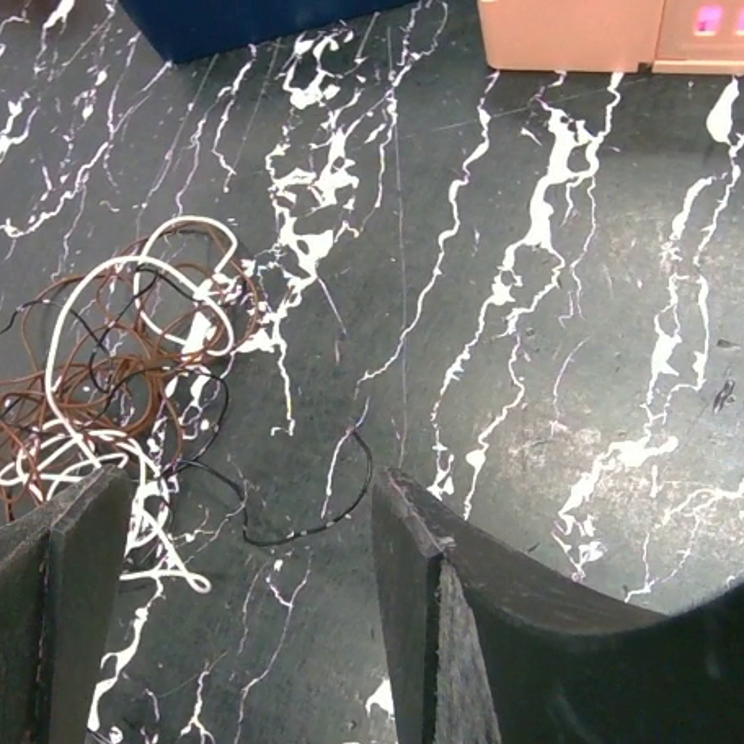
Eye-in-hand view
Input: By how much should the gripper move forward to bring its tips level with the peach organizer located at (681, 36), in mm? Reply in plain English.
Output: The axial distance from the jaws to the peach organizer located at (681, 36) is 194 mm.
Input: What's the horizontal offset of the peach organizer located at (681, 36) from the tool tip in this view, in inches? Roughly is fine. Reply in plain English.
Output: The lateral offset of the peach organizer located at (681, 36) from the gripper fingertips is 6 in to the right.
